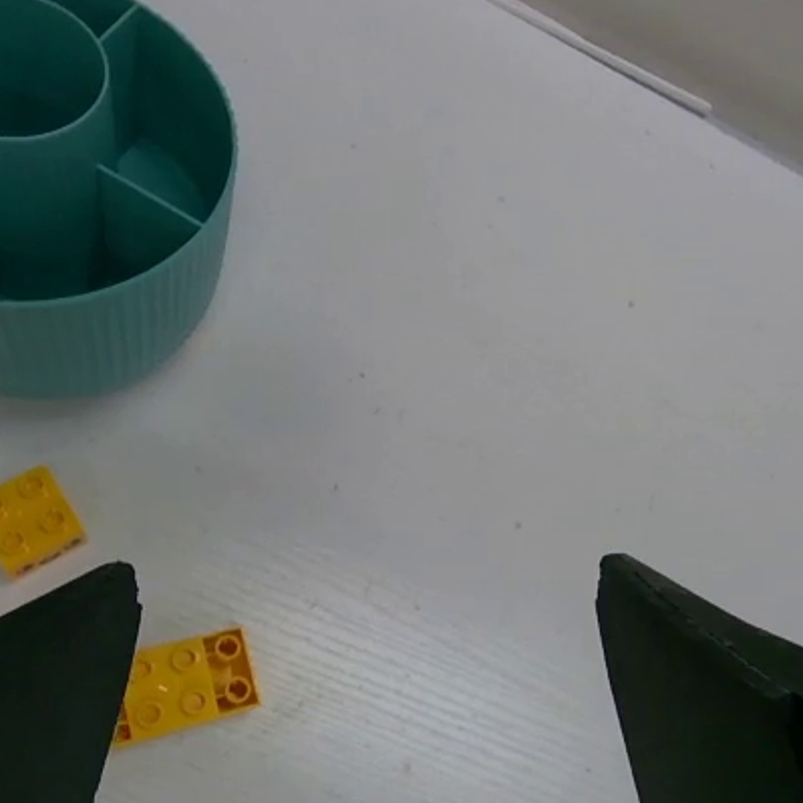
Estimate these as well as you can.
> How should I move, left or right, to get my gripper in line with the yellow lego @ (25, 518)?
left
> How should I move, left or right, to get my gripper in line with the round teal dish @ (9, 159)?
left
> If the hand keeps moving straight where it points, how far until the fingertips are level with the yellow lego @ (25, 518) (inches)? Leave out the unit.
3.8
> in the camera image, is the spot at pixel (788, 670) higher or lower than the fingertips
lower
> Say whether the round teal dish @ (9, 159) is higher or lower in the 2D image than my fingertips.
higher
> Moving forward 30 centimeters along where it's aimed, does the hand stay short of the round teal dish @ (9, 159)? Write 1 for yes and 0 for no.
0
